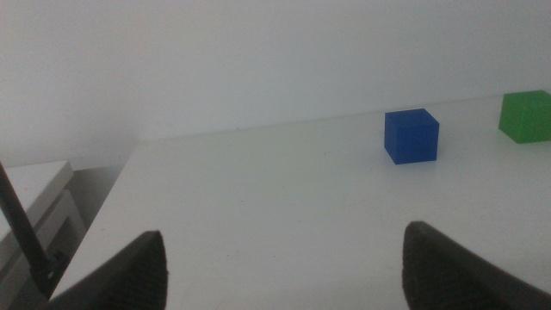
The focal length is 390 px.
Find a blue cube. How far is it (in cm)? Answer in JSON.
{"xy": [411, 136], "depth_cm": 47.6}
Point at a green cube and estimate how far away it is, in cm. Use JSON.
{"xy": [526, 116], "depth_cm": 48.8}
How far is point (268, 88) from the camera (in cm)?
63.2
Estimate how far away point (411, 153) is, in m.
0.488
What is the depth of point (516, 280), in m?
0.082
